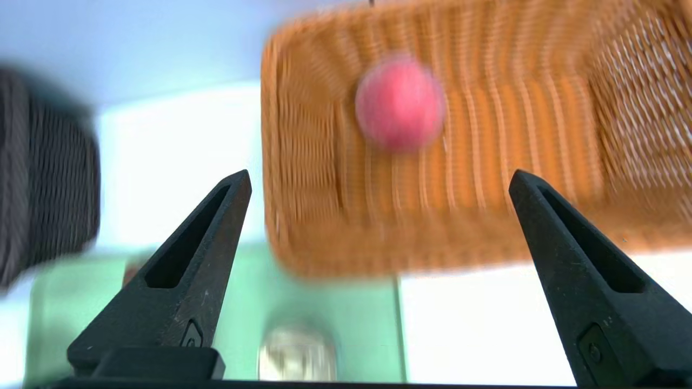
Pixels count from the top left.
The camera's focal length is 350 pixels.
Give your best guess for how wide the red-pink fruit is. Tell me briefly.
The red-pink fruit: about 6.7cm.
